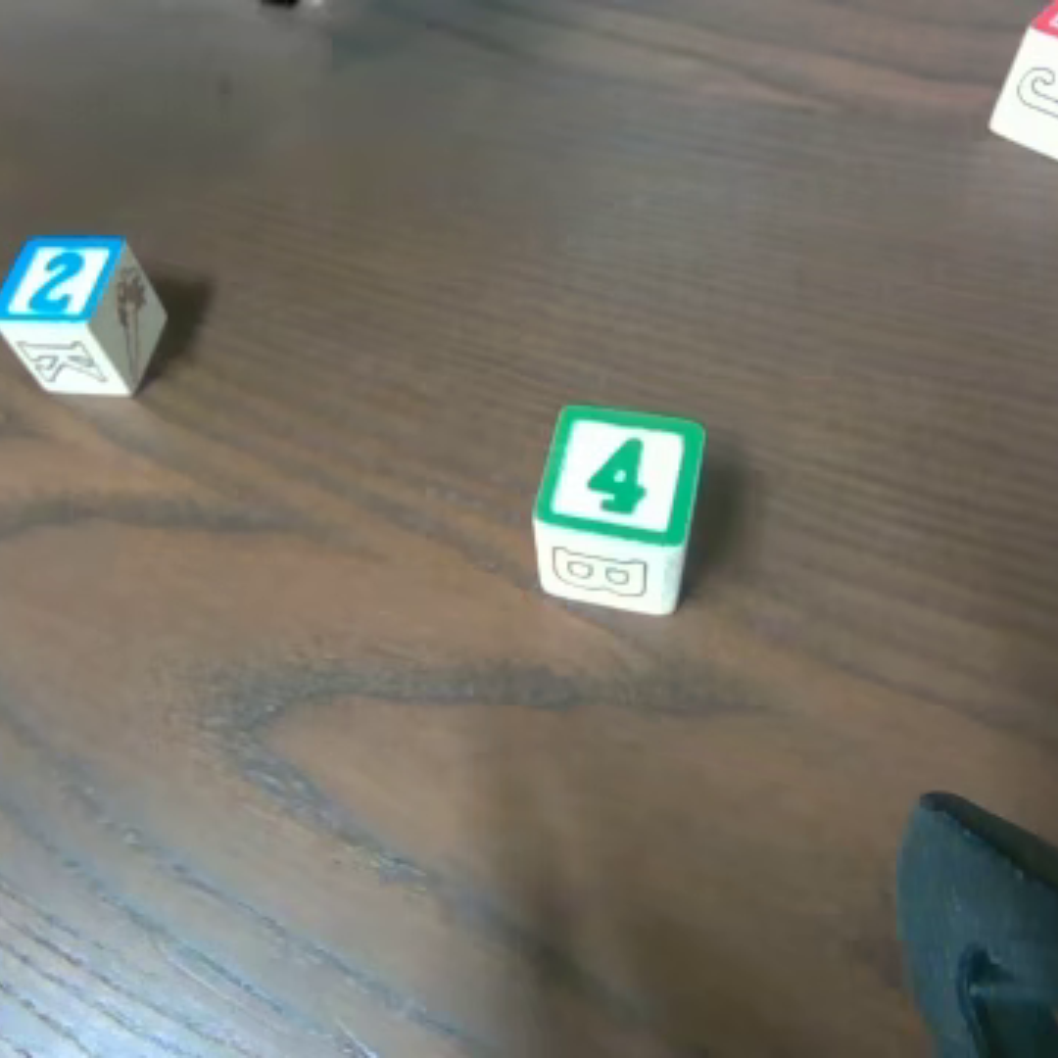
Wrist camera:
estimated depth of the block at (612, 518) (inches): 7.2
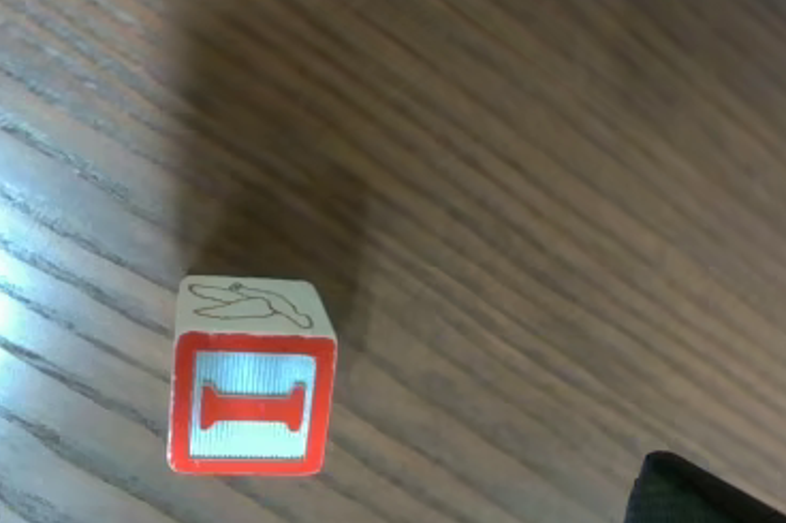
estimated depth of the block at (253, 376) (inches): 5.0
